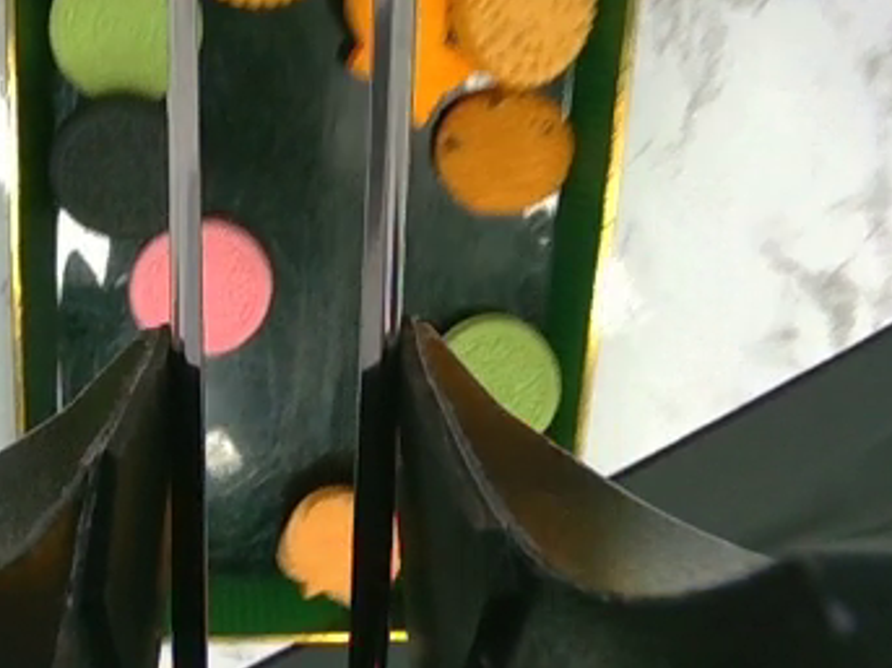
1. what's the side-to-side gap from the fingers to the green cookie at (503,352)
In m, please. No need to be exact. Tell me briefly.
About 0.07m to the right.
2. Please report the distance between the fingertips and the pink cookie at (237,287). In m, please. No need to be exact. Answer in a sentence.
Distance is 0.17m.
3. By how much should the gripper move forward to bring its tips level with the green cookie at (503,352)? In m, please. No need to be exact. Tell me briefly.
The green cookie at (503,352): 0.10m.
